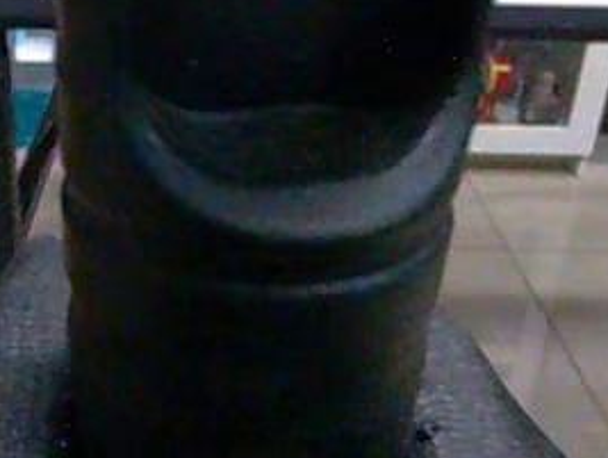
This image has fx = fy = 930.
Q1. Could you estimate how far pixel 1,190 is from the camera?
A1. 73.3 cm.

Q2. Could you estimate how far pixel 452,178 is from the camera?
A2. 6.1 cm.

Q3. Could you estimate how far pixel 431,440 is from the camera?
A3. 6.8 cm.

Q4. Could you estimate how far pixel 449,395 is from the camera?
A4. 7.2 cm.

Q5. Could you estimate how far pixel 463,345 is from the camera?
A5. 7.8 cm.

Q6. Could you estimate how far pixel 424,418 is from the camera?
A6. 7.0 cm.

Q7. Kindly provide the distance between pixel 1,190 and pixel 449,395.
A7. 71.2 cm.

